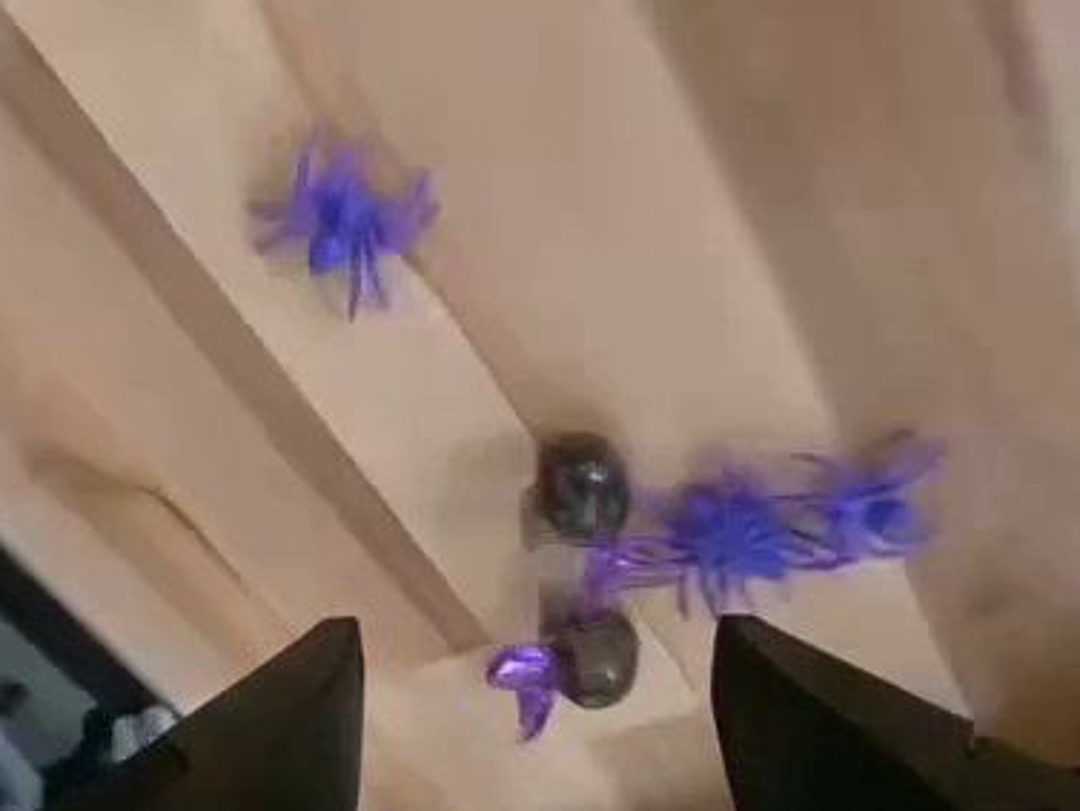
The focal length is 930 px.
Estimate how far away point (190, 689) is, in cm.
24.5
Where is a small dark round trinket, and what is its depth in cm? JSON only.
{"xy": [582, 482], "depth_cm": 18.0}
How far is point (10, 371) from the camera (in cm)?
19.2
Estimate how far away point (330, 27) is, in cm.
14.3
